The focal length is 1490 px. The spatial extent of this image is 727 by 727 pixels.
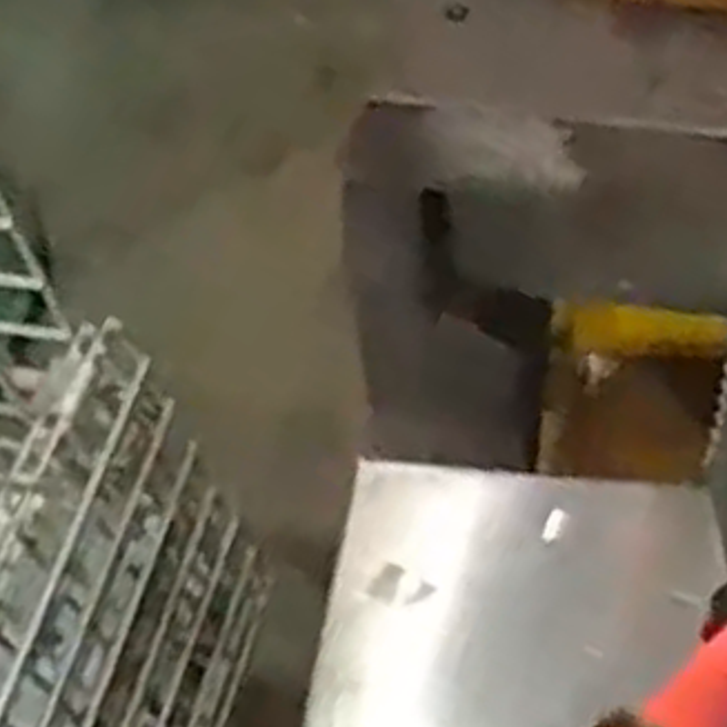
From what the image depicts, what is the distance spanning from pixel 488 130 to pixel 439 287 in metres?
0.211

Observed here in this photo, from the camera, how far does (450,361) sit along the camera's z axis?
89.2cm

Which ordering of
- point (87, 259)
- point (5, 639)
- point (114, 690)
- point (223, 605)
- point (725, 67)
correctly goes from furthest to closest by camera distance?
1. point (87, 259)
2. point (223, 605)
3. point (114, 690)
4. point (5, 639)
5. point (725, 67)

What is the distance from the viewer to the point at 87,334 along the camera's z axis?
32.51 inches

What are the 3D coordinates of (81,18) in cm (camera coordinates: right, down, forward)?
(-29.2, -35.9, 160.3)

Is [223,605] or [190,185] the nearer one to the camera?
[223,605]

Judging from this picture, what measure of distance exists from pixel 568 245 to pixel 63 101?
3.267ft

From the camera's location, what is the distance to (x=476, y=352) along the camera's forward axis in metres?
0.898

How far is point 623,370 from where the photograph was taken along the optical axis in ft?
4.022

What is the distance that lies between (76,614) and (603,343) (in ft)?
1.770

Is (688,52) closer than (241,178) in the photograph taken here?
Yes

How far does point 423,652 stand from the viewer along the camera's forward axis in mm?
700

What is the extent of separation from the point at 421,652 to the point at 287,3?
1.029 metres

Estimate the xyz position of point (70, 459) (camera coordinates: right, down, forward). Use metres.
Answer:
(-0.163, 0.054, 0.854)

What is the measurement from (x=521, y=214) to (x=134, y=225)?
89.6 centimetres

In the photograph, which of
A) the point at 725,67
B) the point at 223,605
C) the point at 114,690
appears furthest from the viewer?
the point at 223,605

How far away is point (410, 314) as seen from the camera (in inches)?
33.76

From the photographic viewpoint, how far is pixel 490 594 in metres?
0.705

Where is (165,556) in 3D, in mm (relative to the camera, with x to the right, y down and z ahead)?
(-121, 119, 933)

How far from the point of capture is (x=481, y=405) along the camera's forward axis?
92.2cm

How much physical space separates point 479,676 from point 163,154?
952mm

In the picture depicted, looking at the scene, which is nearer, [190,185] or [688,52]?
[688,52]

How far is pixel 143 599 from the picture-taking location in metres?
0.921
